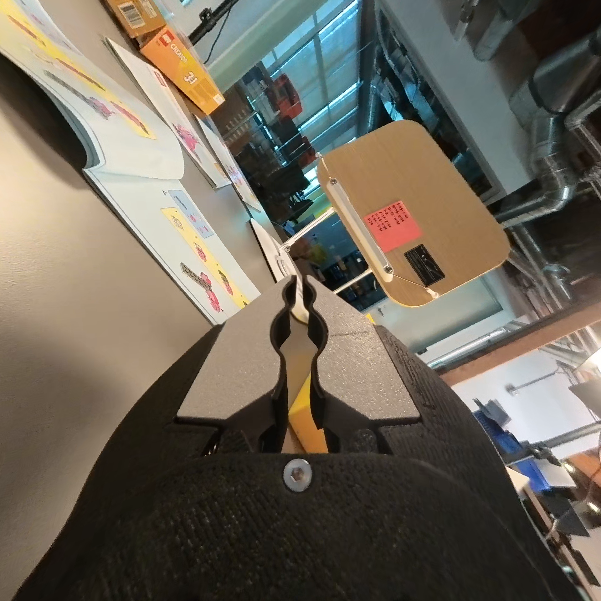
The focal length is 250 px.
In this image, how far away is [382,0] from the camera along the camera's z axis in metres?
2.480

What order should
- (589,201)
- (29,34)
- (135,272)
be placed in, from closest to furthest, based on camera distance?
(135,272)
(29,34)
(589,201)

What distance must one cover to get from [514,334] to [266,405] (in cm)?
327.5

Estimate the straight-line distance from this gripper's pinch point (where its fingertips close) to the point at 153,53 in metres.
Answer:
0.530

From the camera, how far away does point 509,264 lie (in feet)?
11.625

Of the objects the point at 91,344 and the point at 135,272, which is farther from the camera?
the point at 135,272

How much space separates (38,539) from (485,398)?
5606mm

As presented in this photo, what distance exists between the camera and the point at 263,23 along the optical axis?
8.937ft

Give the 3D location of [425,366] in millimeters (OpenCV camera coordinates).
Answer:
(39, 21, 79)

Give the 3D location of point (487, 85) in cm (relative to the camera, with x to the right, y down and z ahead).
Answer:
(174.0, -199.6, 234.2)

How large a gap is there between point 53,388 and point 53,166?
13.0 cm

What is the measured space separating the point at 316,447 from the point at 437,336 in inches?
169.29

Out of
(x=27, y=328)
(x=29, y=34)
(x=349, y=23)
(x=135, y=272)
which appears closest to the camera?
(x=27, y=328)

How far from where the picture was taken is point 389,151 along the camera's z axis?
19.11 inches

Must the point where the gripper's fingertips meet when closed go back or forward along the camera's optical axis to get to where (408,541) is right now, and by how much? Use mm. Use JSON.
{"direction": "back", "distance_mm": 111}

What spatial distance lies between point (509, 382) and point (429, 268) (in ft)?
17.265

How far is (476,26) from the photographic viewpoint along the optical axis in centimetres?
231.7

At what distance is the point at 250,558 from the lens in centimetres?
4.0

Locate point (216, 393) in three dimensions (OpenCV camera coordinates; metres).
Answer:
(-0.024, 0.026, 0.071)

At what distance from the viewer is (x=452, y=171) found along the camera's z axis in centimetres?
47.1

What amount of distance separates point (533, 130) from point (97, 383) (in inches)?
130.25

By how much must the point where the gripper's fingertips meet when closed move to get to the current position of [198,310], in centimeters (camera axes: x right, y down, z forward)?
(-7.8, 2.1, 4.1)

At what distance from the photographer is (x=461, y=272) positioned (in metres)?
0.429

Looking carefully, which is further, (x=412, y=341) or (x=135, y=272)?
(x=412, y=341)

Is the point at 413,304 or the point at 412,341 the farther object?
the point at 412,341

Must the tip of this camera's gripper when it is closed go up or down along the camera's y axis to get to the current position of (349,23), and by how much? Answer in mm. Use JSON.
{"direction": "up", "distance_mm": 4063}

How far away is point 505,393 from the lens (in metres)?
4.289
